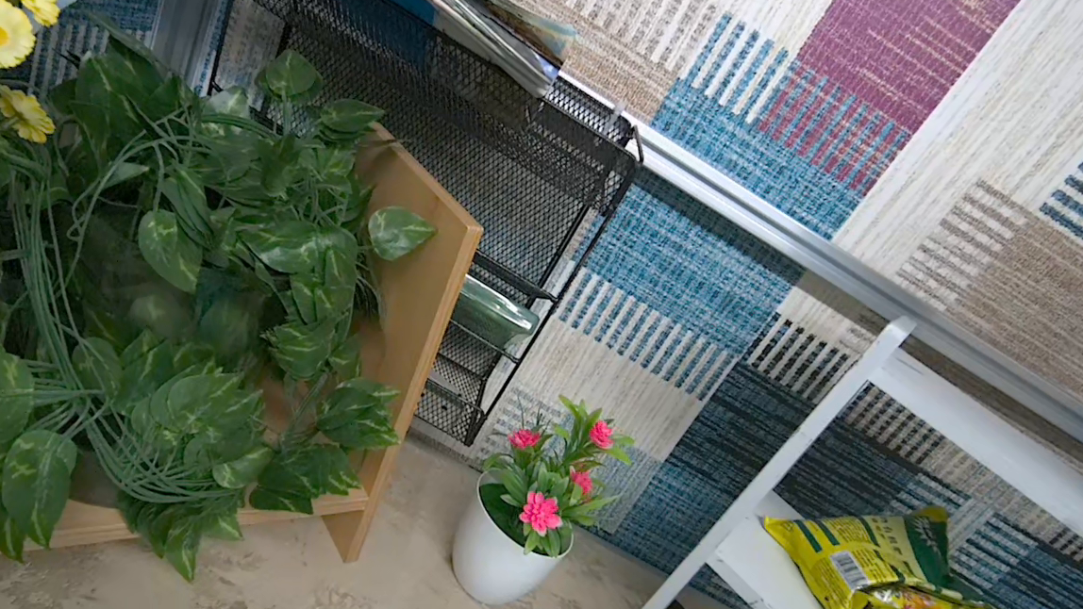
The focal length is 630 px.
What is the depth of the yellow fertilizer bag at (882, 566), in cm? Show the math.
True span ~ 12.0 cm
Edge pixels: (801, 571), (948, 562)
Span in pixels = sqrt((948 - 801)**2 + (571 - 562)**2) = 147 px
Distance = focal length * true span / span in pixels = 630 * 12.0 / 147 = 51.4 cm
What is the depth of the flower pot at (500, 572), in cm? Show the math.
True span ~ 8.4 cm
Edge pixels: (456, 530), (534, 588)
Span in pixels = sqrt((534 - 456)**2 + (588 - 530)**2) = 97 px
Distance = focal length * true span / span in pixels = 630 * 8.4 / 97 = 54.6 cm
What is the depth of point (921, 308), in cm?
61.6
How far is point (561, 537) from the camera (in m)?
0.571
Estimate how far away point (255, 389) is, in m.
0.386
